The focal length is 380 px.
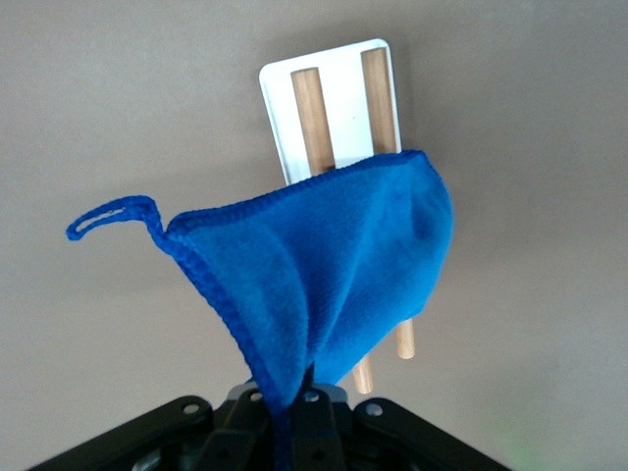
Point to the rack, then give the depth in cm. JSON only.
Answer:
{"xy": [339, 88], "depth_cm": 31.6}

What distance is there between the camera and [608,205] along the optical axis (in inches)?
14.93

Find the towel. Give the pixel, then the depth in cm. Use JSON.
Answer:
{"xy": [334, 266], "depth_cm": 15.5}

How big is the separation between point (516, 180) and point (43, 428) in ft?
2.080

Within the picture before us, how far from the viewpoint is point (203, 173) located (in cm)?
34.9

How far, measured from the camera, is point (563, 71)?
12.65 inches

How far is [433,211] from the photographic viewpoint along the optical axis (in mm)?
257

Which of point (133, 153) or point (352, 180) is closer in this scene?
point (352, 180)

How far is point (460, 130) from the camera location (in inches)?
13.42

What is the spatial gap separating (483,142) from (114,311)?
41.4 centimetres

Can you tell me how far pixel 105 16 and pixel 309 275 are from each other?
11.22 inches

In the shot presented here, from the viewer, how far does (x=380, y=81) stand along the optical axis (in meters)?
0.217

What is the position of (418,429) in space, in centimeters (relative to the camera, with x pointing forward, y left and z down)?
(10.1, -2.7, 5.1)

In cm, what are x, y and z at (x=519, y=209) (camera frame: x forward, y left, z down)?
(37.8, -20.2, -3.0)

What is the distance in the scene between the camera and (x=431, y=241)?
241 mm

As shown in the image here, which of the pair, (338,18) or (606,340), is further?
(606,340)

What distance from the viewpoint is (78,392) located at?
462mm

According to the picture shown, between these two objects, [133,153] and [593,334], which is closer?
[133,153]

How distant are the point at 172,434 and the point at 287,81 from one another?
27.8 cm
